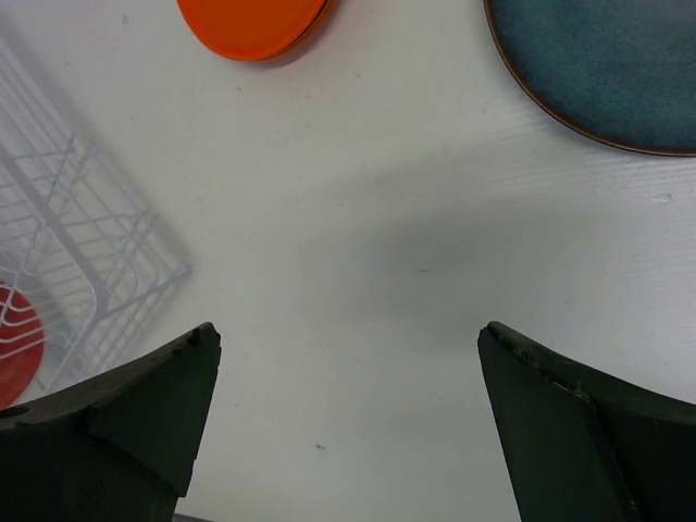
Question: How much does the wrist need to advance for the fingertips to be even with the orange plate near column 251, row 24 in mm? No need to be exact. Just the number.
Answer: 251

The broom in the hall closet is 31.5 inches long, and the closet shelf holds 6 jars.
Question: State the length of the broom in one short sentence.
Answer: The broom is 31.5 inches long.

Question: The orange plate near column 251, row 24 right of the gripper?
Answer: no

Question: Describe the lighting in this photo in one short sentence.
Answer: The lighting is soft and rather dim, with faint shadows on the surface.

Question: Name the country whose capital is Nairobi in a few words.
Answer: Kenya

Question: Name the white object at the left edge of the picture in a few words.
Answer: A wire rack

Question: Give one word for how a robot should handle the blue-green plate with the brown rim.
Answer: Gently

